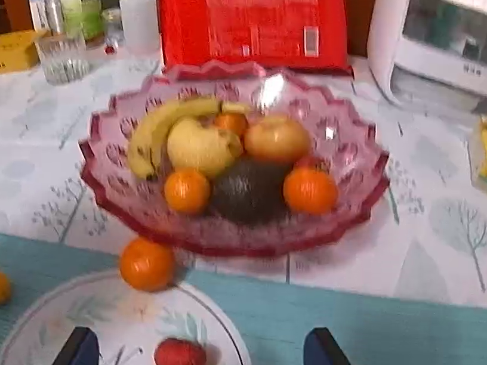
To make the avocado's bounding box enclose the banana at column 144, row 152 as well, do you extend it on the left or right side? Left
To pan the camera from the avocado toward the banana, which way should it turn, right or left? Left
